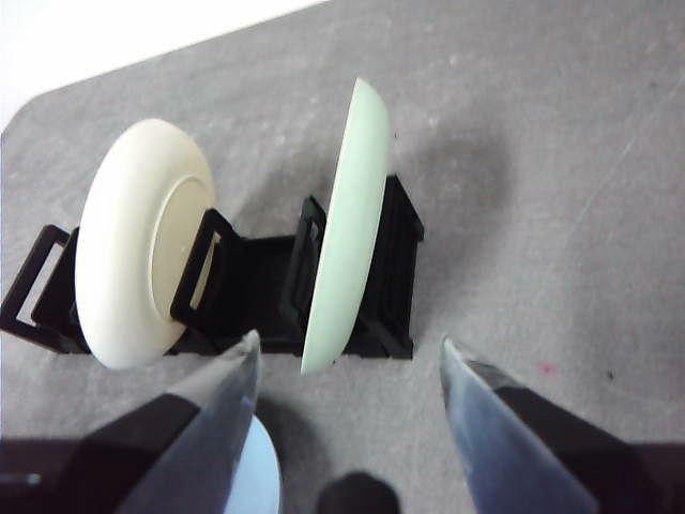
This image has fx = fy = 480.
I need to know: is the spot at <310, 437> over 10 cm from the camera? Yes
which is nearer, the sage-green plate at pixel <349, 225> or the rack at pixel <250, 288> The sage-green plate
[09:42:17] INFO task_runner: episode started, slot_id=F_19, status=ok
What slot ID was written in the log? F_19
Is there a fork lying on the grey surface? No
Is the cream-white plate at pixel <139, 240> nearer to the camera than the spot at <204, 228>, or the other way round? The cream-white plate at pixel <139, 240>
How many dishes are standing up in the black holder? Two
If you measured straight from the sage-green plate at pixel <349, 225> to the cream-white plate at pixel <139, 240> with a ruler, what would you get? 15.7 cm
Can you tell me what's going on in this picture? A cream dish and a pale green dish stand in a black rack on a grey surface, with part of a light blue round object and the gripper's fingers in the foreground.
